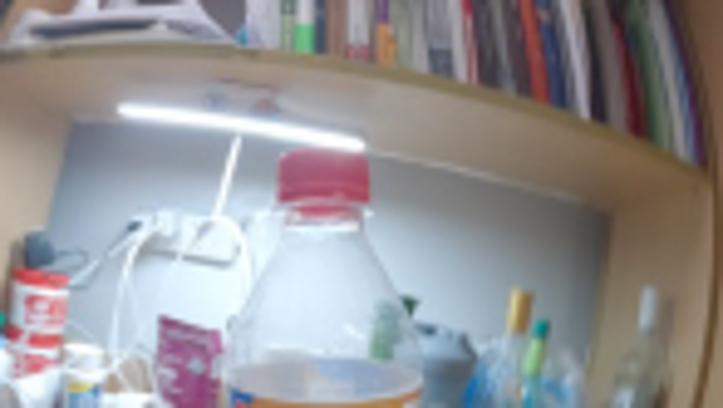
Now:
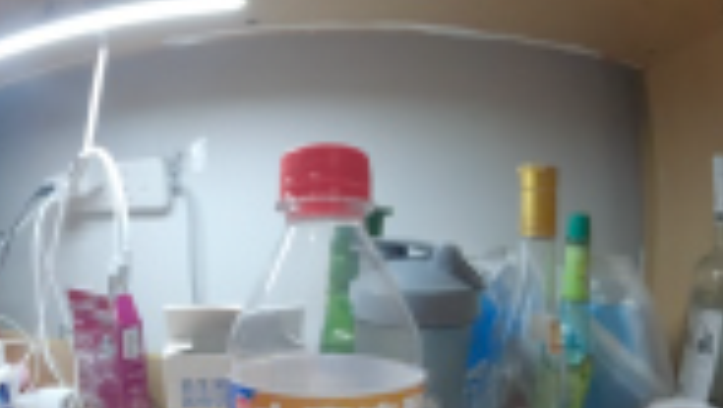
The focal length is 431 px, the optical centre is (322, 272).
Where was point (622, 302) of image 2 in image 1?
[564, 378]
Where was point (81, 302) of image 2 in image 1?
[170, 328]
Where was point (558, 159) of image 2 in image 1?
[536, 282]
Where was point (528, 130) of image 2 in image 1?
[516, 250]
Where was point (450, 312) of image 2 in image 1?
[457, 373]
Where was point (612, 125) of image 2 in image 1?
[580, 251]
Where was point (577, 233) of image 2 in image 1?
[540, 331]
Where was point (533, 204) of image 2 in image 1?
[516, 314]
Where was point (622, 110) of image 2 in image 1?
[590, 240]
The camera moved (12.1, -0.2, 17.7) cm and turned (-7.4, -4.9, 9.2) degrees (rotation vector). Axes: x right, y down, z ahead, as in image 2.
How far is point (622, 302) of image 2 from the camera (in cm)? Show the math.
In image 1: (564, 378)
Lens distortion: too large to triangulate
Estimated depth ≈ 31.7 cm
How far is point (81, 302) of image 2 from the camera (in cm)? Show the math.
In image 1: (170, 328)
Lens distortion: too large to triangulate
Estimated depth ≈ 42.5 cm
